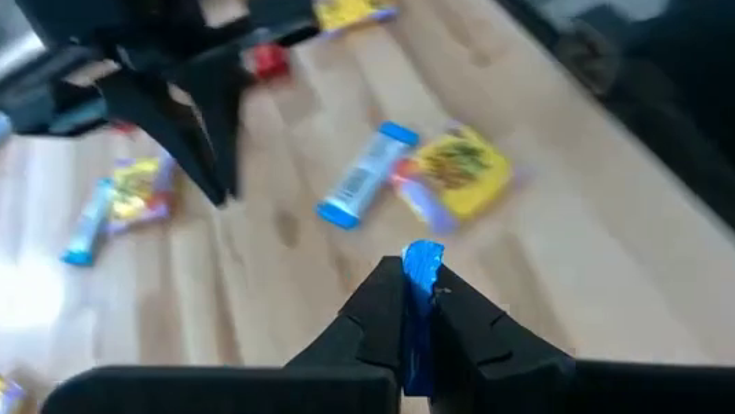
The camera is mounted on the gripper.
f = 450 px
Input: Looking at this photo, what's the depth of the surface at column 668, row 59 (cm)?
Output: 27.1 cm.
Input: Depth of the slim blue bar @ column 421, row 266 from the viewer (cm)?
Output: 9.4 cm.
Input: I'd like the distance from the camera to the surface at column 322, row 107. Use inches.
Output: 16.3 in.
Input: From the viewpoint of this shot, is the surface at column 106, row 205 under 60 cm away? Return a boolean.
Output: True
